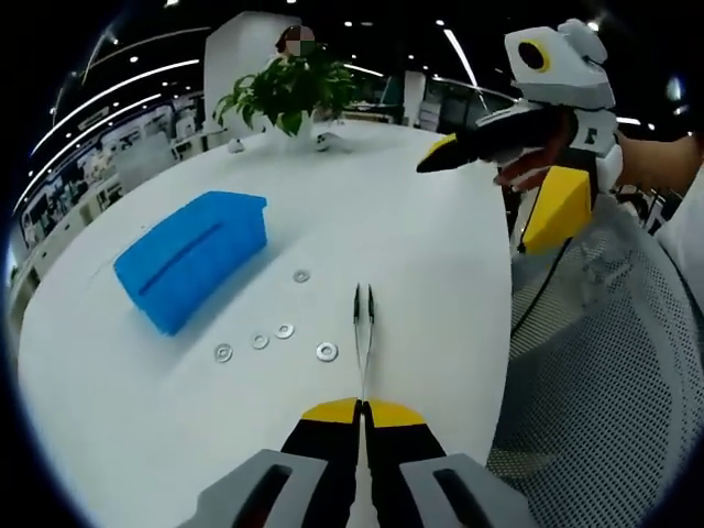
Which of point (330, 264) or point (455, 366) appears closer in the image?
point (455, 366)

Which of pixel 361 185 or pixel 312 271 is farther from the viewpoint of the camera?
pixel 361 185

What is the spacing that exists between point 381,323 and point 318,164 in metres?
0.447

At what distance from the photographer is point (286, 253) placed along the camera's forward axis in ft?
0.797

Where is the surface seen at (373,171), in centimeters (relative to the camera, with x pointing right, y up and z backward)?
(1.8, 24.9, -46.3)

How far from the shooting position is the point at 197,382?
0.133 m

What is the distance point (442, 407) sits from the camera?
14.0 centimetres

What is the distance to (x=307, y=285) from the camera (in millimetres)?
212

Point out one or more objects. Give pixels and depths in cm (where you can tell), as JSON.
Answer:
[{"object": "blue rectangular container", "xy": [194, 259], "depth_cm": 15.8}, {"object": "mesh office chair", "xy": [616, 363]}]

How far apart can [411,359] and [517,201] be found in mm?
1000

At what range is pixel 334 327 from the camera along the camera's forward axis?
0.183 metres

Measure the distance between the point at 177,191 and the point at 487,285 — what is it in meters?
0.652

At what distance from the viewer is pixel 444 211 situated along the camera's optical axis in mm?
346

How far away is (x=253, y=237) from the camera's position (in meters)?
0.226

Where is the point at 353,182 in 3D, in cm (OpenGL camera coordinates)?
(-2.2, 19.3, -40.5)

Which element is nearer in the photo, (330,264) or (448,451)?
(448,451)

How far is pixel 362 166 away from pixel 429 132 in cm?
110.8

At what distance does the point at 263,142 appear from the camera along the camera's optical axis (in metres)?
0.730
